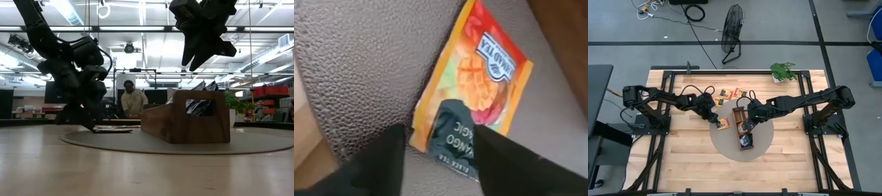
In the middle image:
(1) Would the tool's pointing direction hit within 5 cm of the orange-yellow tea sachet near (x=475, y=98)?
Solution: Yep
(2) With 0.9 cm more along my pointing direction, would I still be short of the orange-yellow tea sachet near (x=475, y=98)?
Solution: Yep
